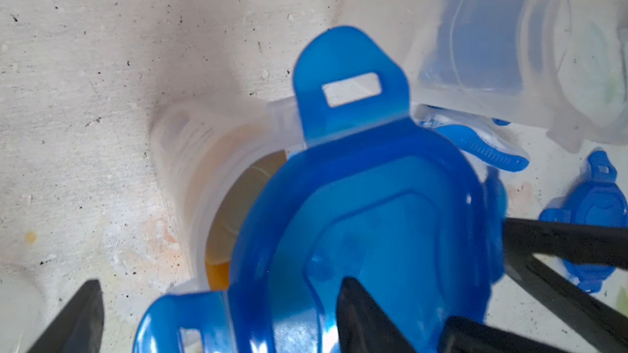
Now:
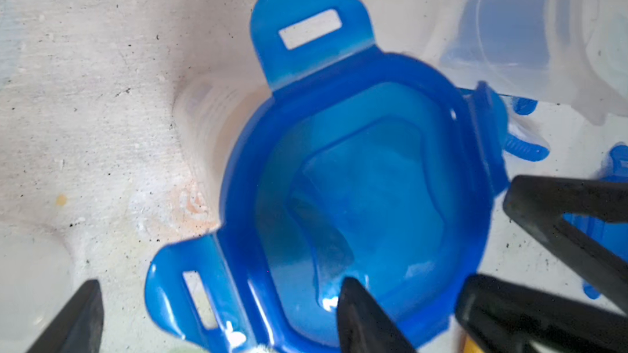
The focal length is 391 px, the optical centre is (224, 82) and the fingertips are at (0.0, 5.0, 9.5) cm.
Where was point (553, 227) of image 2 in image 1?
[526, 267]
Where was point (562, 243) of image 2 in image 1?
[533, 281]
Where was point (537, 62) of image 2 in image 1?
[511, 88]
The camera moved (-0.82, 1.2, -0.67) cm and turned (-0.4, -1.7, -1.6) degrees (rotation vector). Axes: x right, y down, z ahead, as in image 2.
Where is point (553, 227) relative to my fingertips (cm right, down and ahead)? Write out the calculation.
Match in image 1: (526, 267)
Lens distortion: small
With the camera's turn undone = (526, 267) rotated by (0.4, 1.7, 1.6) degrees = (538, 277)
Parallax in y = 277 − 227 = 50 px
Pixels from centre = 277 − 82 = 195 px
Depth = (focal length × move down − pixels from centre × move ahead) ÷ parallax = (391 × 1.2 − 195 × (-0.67)) ÷ 50 = (469.2 − (-130.65)) ÷ 50 = 599.85 ÷ 50 = 12.0 cm
Right of the camera ≈ 10.1 cm
Down from the camera ≈ 4.2 cm
From the fingertips = (right, down, depth) − fingertips = (10.1, 4.2, 12.0) − (0.0, 5.0, 9.5) = (10.1, -0.8, 2.5) cm
Between the fingers? no
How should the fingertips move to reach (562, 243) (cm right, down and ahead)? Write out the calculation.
Match in image 1: (533, 281)
Lens distortion: small
With the camera's turn undone = (533, 281) rotated by (0.4, 1.7, 1.6) degrees = (545, 291)
Parallax in y = 291 − 243 = 48 px
Pixels from centre = 291 − 82 = 209 px
Depth = (focal length × move down − pixels from centre × move ahead) ÷ parallax = (391 × 1.2 − 209 × (-0.67)) ÷ 48 = (469.2 − (-140.03)) ÷ 48 = 609.23 ÷ 48 = 12.7 cm
Right of the camera ≈ 11.0 cm
Down from the camera ≈ 4.9 cm
From the fingertips = (right, down, depth) − fingertips = (11.0, 4.9, 12.7) − (0.0, 5.0, 9.5) = (11.0, -0.1, 3.2) cm
Between the fingers? no
